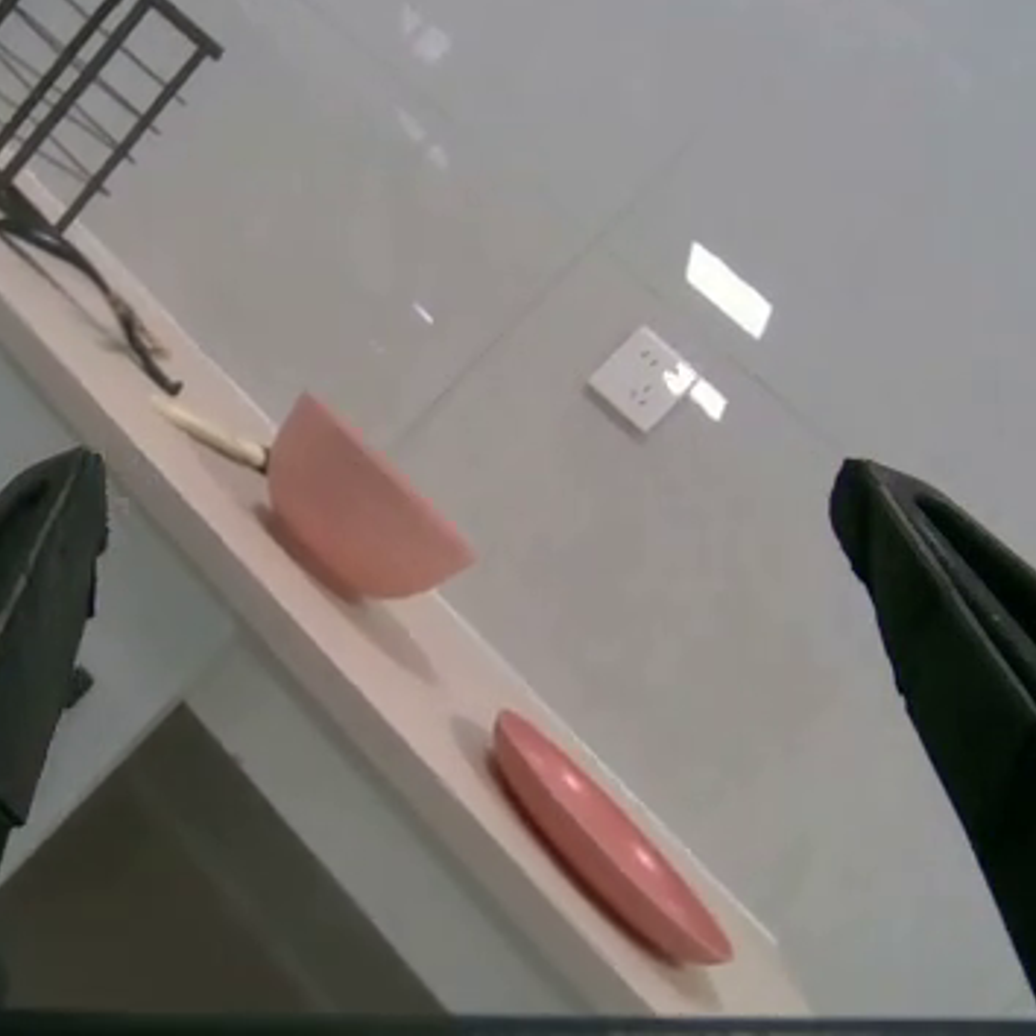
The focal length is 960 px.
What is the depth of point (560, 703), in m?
0.969
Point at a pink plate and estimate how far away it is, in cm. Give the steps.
Position in the image: (607, 856)
Opposite edges: (496, 729), (707, 964)
Apparent size = √((707 - 496)² + (964 - 729)²) = 316 px
Real size ≈ 15.1 cm
Depth = focal length · real size / apparent size = 960 · 15.1 / 316 = 45.9 cm
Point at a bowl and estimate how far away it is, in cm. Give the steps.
Position in the image: (361, 528)
Opposite edges: (273, 442), (422, 591)
Apparent size = √((422 - 273)² + (591 - 442)²) = 211 px
Real size ≈ 12.1 cm
Depth = focal length · real size / apparent size = 960 · 12.1 / 211 = 55.1 cm
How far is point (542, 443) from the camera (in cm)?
100.5
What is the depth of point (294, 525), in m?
0.537
